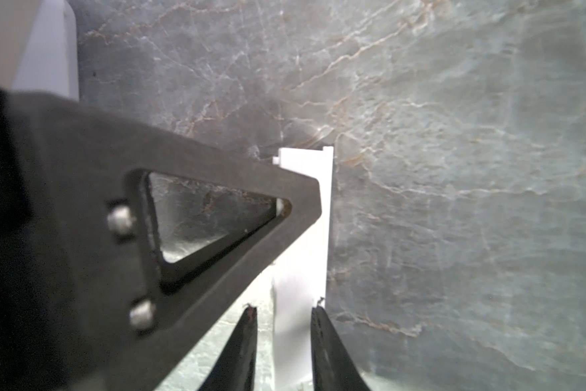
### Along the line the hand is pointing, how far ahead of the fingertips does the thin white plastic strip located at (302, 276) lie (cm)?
0.7 centimeters

